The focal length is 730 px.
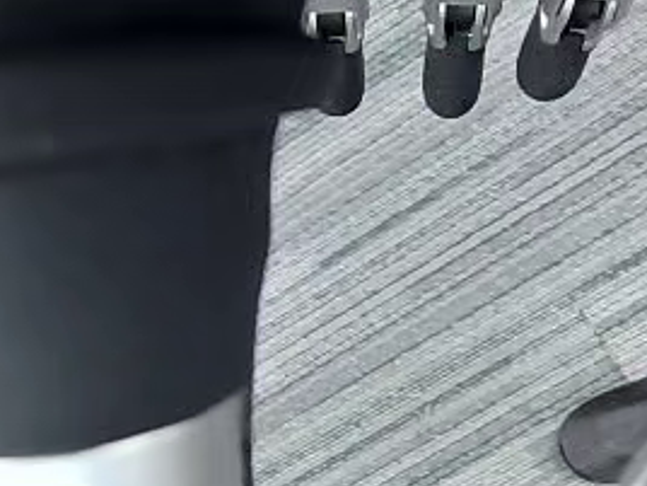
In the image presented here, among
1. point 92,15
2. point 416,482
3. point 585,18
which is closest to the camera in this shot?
point 92,15

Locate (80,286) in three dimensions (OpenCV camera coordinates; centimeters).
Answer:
(-1.5, 0.3, 4.6)

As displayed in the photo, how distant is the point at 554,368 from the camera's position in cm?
56.5

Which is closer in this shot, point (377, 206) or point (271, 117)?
point (271, 117)

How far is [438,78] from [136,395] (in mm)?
181

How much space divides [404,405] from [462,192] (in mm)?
186

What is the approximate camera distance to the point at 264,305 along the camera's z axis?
648mm

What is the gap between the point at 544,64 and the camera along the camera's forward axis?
18.4 centimetres

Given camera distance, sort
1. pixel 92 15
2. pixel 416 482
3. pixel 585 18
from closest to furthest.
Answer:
pixel 92 15 → pixel 585 18 → pixel 416 482

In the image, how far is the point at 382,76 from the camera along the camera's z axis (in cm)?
66.3

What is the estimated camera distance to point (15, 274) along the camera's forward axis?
0.044m

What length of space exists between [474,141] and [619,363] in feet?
0.716

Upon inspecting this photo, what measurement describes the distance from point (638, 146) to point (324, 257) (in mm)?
275

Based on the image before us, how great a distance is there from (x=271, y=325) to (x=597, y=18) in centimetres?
51.2

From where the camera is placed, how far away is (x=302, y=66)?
56mm

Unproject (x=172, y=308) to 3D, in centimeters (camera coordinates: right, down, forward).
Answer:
(-1.0, 0.5, 5.0)

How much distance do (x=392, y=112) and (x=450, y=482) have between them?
1.053ft

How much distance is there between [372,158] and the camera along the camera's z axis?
647mm

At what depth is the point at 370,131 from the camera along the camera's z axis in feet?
2.144

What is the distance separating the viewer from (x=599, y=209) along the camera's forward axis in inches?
22.93

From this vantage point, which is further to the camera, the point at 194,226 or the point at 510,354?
the point at 510,354

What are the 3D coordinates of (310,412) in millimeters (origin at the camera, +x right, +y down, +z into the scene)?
(-11, 144, 613)
